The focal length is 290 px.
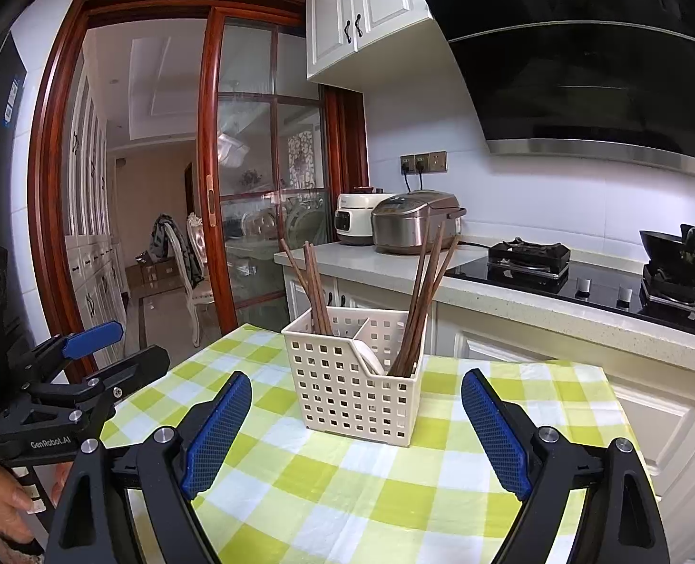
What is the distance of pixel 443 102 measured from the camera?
106.4 centimetres

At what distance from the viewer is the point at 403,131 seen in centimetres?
126.8

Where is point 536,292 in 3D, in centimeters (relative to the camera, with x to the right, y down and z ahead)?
(38.7, 1.8, 51.5)

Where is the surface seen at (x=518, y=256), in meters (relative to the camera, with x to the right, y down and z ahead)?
(0.447, -0.073, 0.678)

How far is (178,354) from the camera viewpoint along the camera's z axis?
81.84 inches

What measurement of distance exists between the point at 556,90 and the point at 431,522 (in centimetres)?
103.1

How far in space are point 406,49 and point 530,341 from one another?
1.10 metres

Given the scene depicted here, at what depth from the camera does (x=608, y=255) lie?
27.26 inches

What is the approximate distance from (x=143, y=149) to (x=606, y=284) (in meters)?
6.01

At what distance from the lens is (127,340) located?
2377 mm

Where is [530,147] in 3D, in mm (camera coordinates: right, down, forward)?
(615, -470, 783)

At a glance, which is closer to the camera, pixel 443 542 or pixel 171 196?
pixel 443 542

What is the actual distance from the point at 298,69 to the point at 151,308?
3.52m

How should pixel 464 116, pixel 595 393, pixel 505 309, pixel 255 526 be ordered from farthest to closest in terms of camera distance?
pixel 464 116 → pixel 505 309 → pixel 595 393 → pixel 255 526

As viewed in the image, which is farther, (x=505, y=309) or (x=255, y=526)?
(x=505, y=309)

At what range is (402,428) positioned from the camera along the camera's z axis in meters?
0.30

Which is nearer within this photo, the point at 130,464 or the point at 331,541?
the point at 130,464

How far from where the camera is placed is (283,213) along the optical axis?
140.7cm

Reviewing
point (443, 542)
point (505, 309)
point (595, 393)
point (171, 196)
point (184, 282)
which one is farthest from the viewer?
point (171, 196)

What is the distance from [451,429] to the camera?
1.071 feet

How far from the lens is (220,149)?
1.12 meters

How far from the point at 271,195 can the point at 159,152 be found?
15.330 ft

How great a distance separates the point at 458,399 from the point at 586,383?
0.780ft
